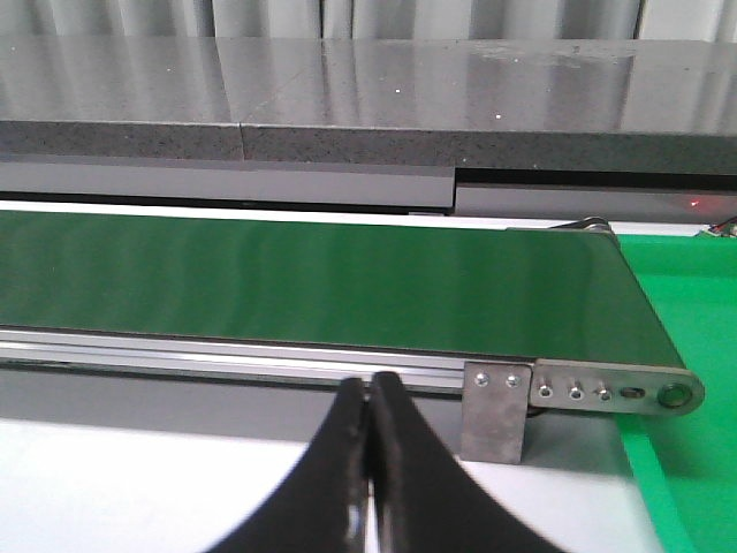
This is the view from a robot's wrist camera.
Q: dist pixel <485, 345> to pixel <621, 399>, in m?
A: 0.070 meters
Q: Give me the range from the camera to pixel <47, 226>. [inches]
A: 16.9 inches
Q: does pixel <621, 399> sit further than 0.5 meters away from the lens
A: no
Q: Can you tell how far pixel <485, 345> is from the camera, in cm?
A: 29.7 centimeters
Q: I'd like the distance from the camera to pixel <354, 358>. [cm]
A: 29.9 centimeters
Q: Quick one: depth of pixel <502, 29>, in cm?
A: 110.9 centimeters
